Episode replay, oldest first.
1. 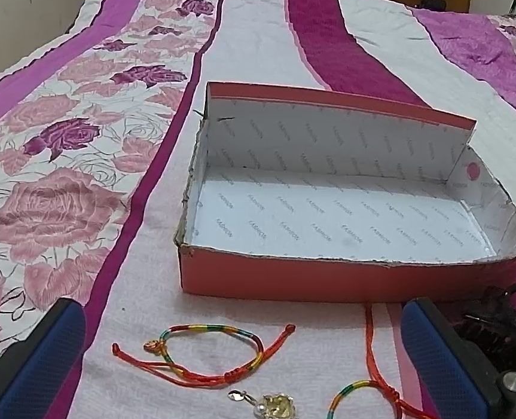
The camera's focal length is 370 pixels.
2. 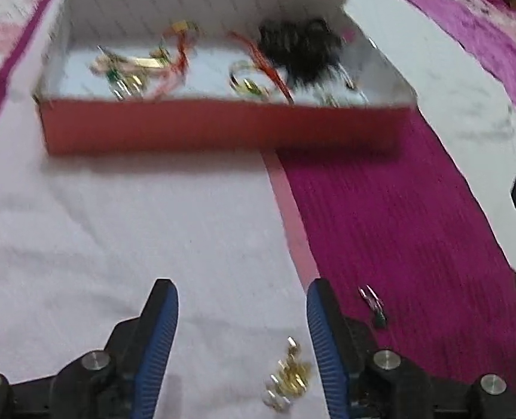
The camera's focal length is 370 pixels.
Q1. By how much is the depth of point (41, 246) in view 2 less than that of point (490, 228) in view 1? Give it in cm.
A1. 13.2 centimetres.

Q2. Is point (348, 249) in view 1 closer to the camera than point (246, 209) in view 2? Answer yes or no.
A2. No.

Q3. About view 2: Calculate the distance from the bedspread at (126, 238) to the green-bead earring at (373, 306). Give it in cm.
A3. Around 14.3 centimetres.

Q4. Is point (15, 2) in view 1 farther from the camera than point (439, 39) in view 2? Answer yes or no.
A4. Yes.

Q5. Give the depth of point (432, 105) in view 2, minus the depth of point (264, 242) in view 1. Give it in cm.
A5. 7.9 centimetres.

